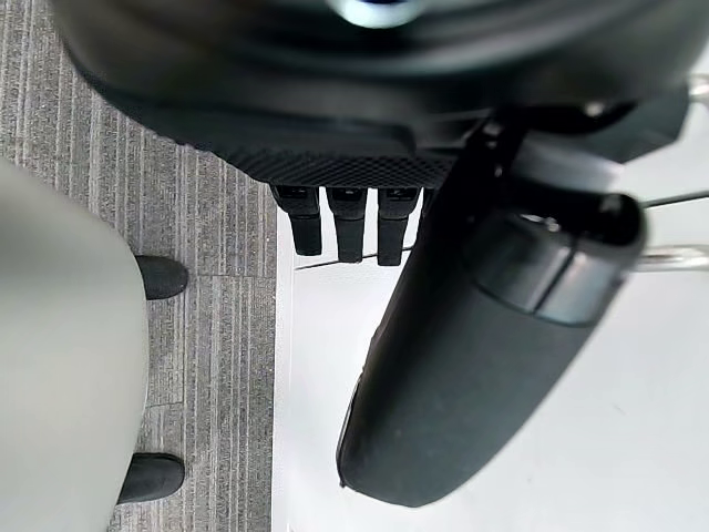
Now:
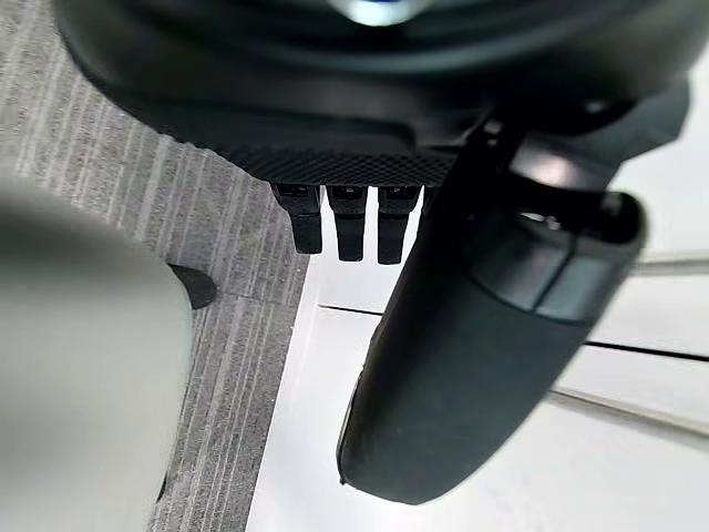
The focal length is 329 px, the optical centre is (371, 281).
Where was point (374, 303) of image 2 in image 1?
hidden
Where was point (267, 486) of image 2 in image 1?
[283, 447]
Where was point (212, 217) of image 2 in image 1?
[165, 200]
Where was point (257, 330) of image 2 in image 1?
[240, 306]
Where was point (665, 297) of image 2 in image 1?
hidden
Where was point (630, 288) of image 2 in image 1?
hidden
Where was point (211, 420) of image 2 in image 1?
[214, 400]
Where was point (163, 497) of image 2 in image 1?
[185, 479]
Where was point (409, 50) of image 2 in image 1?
on the gripper
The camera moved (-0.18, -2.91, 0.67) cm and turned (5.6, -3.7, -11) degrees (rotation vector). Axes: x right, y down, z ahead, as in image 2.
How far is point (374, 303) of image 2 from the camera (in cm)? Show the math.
Same point in image 1: hidden, so can't triangulate
Depth by eye ≈ 40.2 cm
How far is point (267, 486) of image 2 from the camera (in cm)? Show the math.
Same point in image 1: (283, 447)
Lens distortion: small
Corrected for the turn = (283, 447) rotated by (-5.6, 3.7, 11) degrees = (267, 467)
Shift in y = 467 - 486 = -19 px
Pixels from centre = 467 - 281 = 186 px
Depth = (focal length · move down - pixels from centre · move ahead) / shift = (329 · (-2.91) - 186 · 0.67) / (-19) = (-957.39 - 124.62) / (-19) = -1082.01 / (-19) = 56.9 cm
